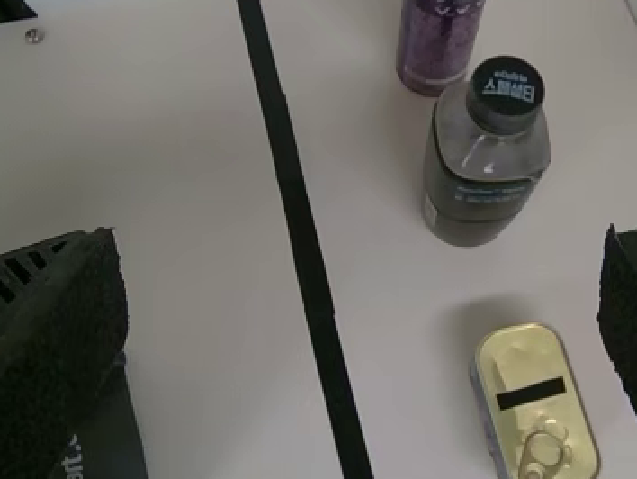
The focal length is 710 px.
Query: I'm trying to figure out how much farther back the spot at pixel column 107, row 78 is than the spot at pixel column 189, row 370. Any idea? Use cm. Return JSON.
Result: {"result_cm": 8.2}
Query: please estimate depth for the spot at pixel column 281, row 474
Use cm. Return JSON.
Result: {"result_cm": 45.2}
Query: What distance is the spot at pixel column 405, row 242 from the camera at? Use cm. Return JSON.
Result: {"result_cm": 50.1}
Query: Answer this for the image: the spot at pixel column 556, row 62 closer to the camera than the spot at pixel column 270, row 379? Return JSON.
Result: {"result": false}
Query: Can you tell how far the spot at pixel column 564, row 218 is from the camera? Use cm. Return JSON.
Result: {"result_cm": 50.2}
